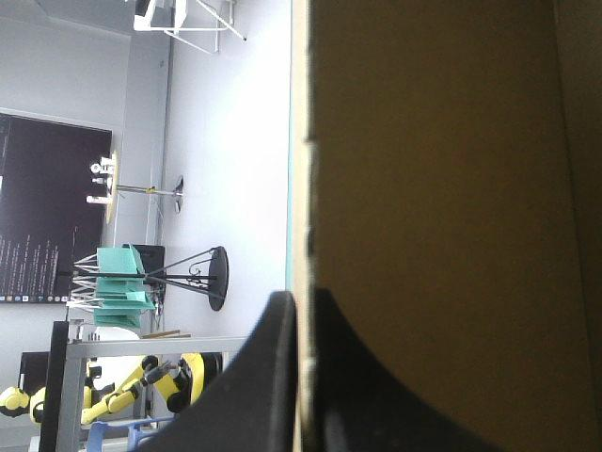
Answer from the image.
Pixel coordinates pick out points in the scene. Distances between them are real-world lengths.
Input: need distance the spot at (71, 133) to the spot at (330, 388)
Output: 434.0 centimeters
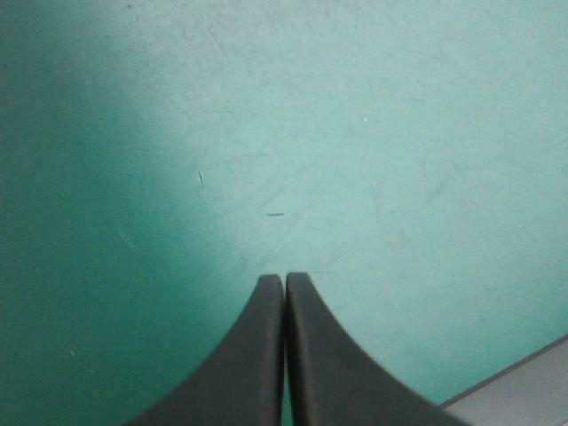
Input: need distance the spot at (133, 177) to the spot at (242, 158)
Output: 6.5 centimeters
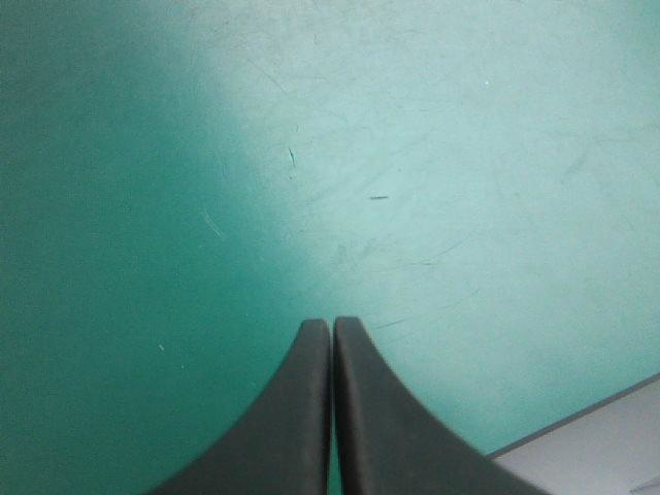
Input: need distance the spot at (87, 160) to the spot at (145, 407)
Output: 13.1 centimeters
